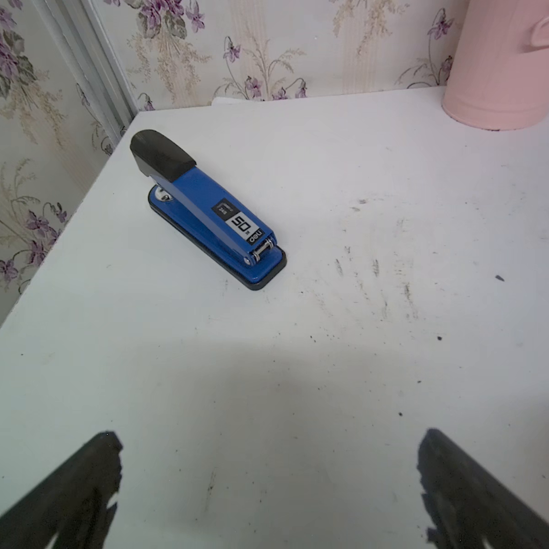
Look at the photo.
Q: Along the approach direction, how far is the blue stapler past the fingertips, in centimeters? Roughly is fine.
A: 15 cm
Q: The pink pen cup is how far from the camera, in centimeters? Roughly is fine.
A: 24 cm
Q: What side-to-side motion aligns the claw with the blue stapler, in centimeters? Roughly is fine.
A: 4 cm left
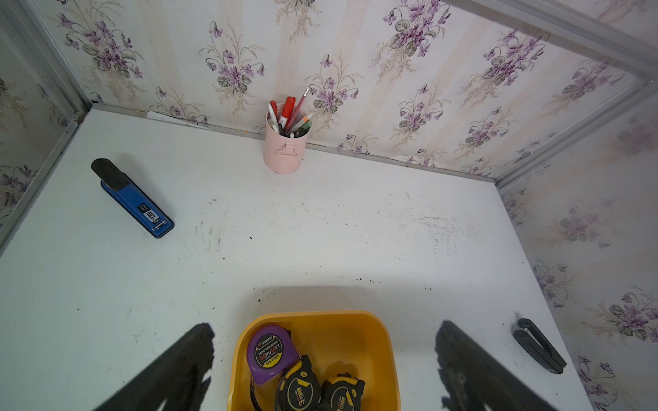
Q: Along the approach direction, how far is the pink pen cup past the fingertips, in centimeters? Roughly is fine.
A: 40 cm
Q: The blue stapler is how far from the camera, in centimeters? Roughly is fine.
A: 39 cm
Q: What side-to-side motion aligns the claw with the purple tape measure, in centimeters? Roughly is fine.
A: 8 cm left
